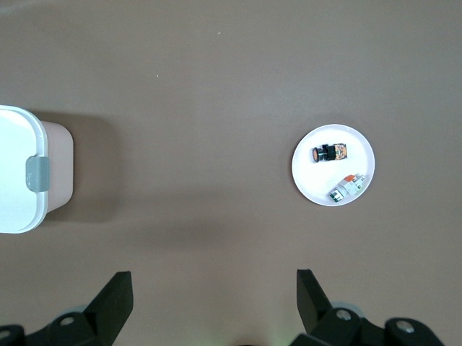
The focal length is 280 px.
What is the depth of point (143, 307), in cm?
69.8
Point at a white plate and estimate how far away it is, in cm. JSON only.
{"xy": [315, 178], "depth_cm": 64.3}
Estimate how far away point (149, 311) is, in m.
0.699
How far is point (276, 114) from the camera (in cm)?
63.4
